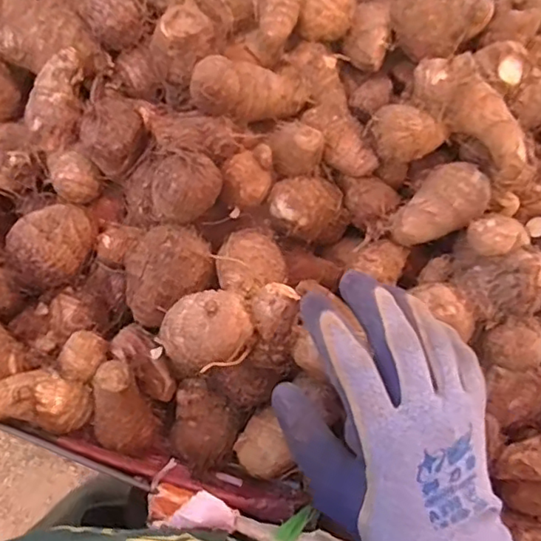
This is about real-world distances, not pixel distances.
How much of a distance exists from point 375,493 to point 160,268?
0.190 meters

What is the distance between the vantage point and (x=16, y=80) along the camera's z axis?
0.430 m

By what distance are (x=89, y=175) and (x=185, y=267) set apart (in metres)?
0.096

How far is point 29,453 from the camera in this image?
51.07 inches

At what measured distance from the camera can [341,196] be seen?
434mm

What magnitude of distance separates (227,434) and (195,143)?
204 millimetres

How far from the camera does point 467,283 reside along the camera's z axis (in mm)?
377

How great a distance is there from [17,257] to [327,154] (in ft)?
0.742

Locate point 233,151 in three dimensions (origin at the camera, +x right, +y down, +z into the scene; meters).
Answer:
(-0.026, -0.084, 0.408)

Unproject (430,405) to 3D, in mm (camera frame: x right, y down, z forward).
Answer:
(76, 64, 272)

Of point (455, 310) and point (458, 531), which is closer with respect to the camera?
point (458, 531)

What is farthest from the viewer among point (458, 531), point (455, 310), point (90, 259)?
point (90, 259)

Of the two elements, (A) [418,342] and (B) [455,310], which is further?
(B) [455,310]

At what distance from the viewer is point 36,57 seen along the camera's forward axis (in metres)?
0.407

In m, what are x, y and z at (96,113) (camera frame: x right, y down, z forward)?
(-0.113, -0.102, 0.373)

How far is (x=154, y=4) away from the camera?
0.410 m

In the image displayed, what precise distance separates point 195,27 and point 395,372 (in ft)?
0.855

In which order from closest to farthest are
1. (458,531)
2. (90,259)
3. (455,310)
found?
(458,531) < (455,310) < (90,259)

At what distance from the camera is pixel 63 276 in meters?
0.397

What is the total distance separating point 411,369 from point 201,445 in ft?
0.600

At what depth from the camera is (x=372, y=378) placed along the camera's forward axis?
271 millimetres

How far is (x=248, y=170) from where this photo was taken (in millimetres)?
401

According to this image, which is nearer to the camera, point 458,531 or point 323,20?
point 458,531
